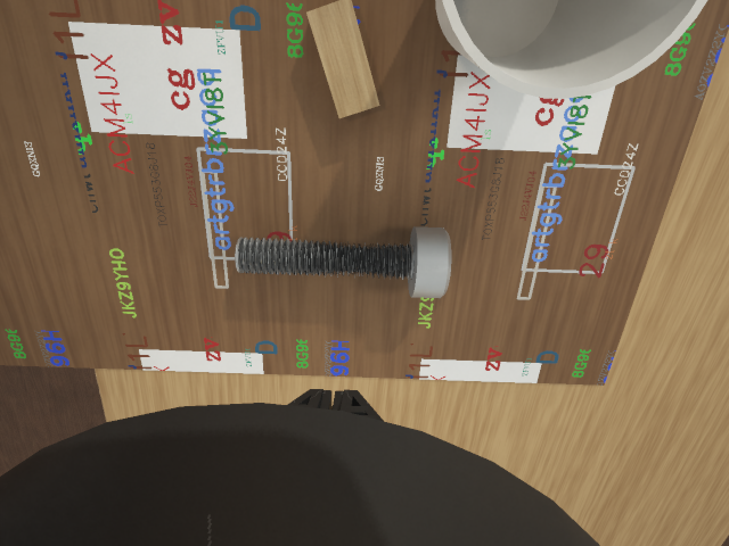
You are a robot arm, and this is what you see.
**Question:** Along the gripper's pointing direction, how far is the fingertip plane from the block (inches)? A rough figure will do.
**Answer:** About 5 inches.

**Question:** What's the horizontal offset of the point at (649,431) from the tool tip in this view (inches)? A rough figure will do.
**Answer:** Right 8 inches.

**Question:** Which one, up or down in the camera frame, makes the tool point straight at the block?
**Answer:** Up.

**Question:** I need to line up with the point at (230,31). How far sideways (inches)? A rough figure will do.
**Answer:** Left 2 inches.

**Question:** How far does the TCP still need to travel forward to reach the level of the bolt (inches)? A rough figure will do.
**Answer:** About 5 inches.

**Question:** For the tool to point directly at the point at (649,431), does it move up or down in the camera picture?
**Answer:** Down.

